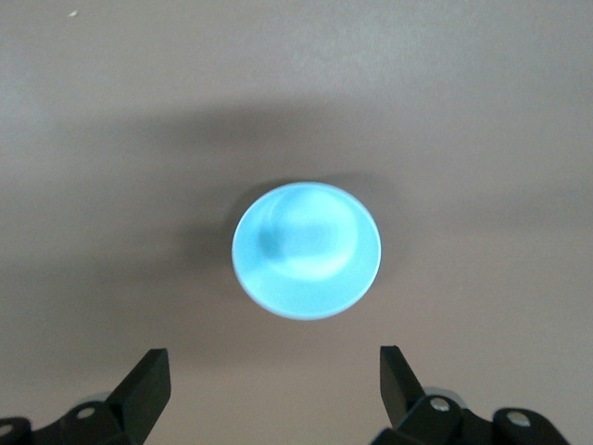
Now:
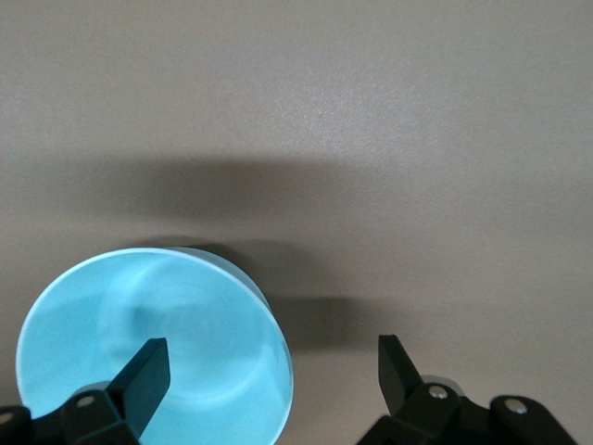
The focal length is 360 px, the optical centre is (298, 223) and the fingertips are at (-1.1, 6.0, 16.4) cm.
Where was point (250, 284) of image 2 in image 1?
[345, 198]
